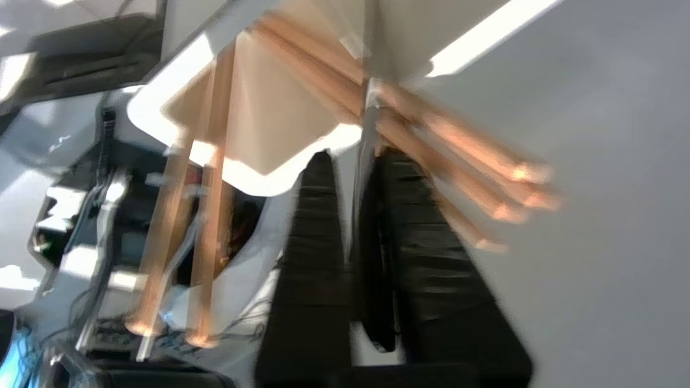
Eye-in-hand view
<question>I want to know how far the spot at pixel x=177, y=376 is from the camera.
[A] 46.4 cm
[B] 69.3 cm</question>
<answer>A</answer>
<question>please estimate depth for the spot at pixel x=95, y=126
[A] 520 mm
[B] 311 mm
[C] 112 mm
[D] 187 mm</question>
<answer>A</answer>
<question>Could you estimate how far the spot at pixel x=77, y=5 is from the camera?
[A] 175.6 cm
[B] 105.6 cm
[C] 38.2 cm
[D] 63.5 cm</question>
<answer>D</answer>
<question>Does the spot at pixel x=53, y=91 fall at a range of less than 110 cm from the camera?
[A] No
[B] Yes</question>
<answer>B</answer>
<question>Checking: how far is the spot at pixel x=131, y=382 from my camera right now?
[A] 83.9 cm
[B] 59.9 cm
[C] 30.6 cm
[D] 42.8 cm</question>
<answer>D</answer>
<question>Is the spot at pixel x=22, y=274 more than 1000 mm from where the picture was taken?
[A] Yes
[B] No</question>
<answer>B</answer>
